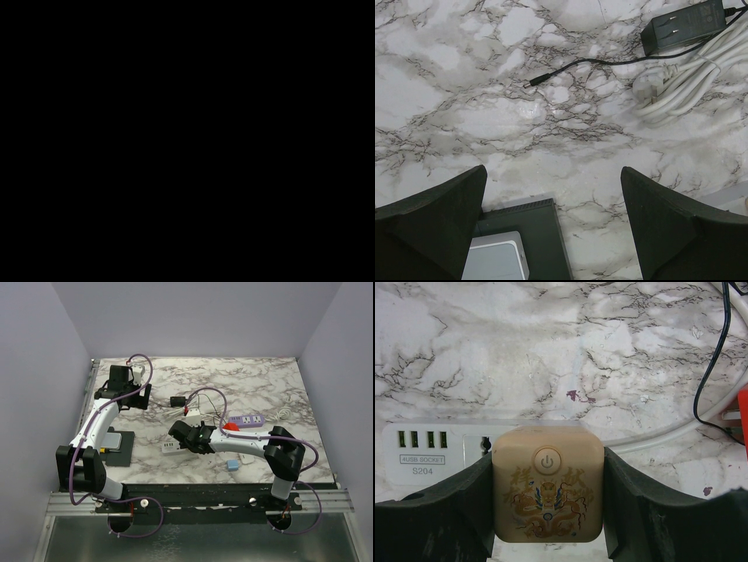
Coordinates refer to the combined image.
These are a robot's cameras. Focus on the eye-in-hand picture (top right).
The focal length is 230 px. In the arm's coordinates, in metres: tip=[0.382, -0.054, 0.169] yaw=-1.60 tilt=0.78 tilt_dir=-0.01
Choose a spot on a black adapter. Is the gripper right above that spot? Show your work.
Black adapter: pixel (684, 26)
Spot straight below the gripper: (560, 146)
Error right in the image ≈ 0.130 m
Error up in the image ≈ 0.132 m
Image right, in the arm's axes = (cos(yaw), sin(yaw)) = (cos(-1.60), sin(-1.60)) = (-0.029, -1.000)
Image up, in the arm's axes = (-sin(yaw), cos(yaw)) = (1.000, -0.029)
Move = error right · image right + error up · image up = 0.130 · (-0.029, -1.000) + 0.132 · (1.000, -0.029) = (0.128, -0.134) m
New position = tip + move = (0.382, -0.054) + (0.128, -0.134) = (0.510, -0.188) m
Length of the move = √(0.128² + (-0.134)²) = 0.185 m
Lined up (within 0.02 m)? 0.185 ≥ 0.02, so no
